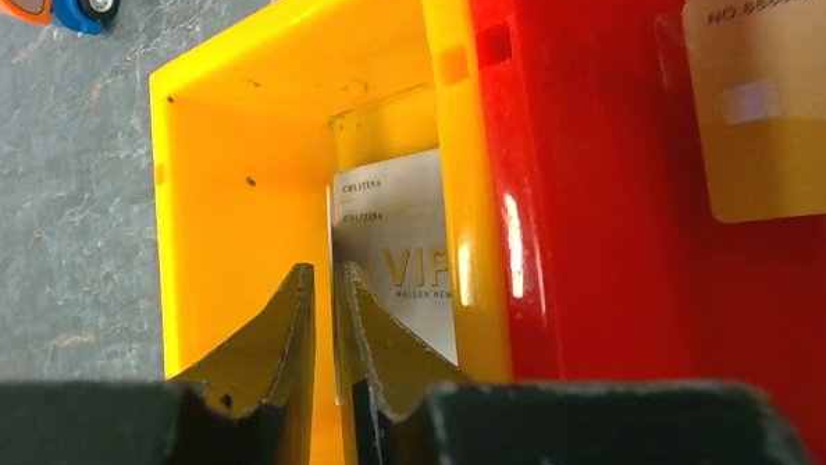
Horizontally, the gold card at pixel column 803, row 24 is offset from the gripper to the right.
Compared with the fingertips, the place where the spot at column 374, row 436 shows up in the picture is lower.
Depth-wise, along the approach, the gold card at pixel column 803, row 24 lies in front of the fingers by 28 millimeters.
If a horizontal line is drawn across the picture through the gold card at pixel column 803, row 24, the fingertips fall below it.
